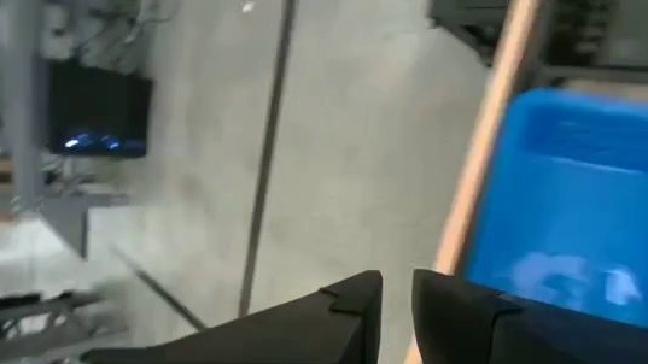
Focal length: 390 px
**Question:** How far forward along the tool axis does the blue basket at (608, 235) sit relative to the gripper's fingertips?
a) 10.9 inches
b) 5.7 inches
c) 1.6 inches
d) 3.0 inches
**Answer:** d) 3.0 inches

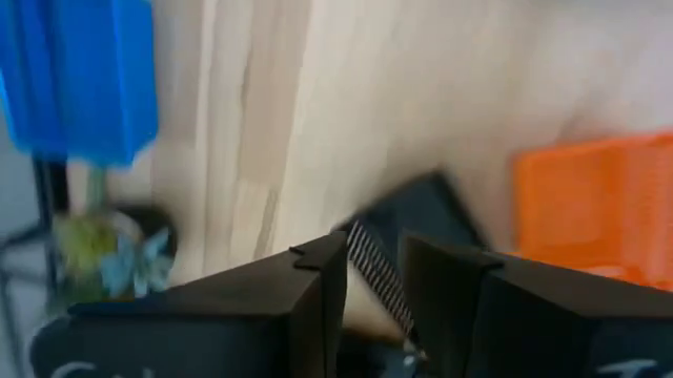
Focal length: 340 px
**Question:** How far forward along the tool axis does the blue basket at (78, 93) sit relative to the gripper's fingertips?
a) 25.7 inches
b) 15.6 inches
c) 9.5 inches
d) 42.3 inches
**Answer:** c) 9.5 inches

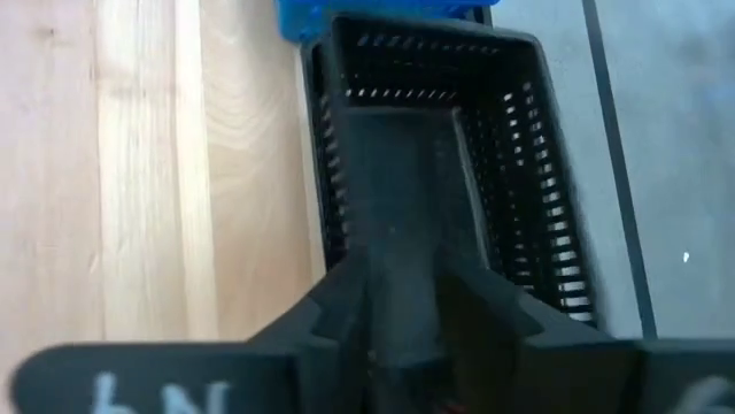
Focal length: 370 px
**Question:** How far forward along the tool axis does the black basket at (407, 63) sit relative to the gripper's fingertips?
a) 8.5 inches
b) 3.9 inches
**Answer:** b) 3.9 inches

